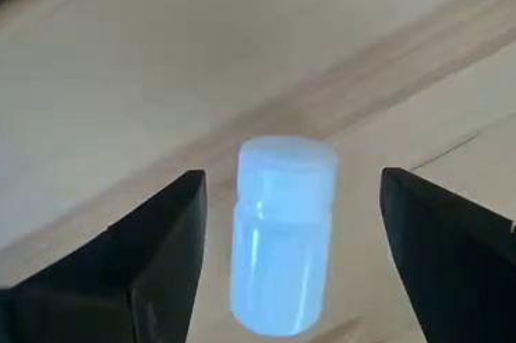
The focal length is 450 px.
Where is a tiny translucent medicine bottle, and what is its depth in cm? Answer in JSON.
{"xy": [276, 248], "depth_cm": 14.3}
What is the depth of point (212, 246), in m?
0.178
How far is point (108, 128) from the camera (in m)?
0.162
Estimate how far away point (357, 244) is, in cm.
18.0
